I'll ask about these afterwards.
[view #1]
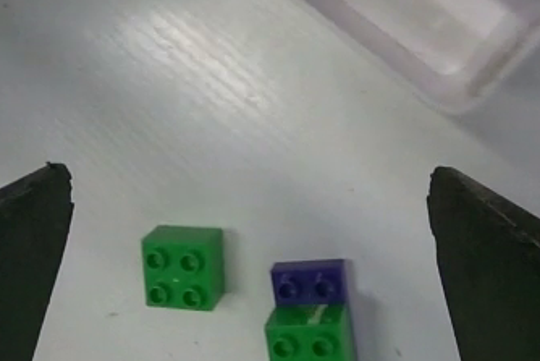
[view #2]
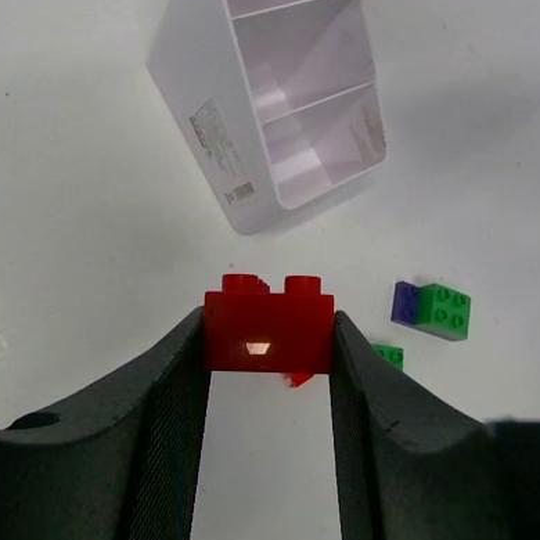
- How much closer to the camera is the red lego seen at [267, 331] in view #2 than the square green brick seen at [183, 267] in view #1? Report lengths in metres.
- 0.145 metres.
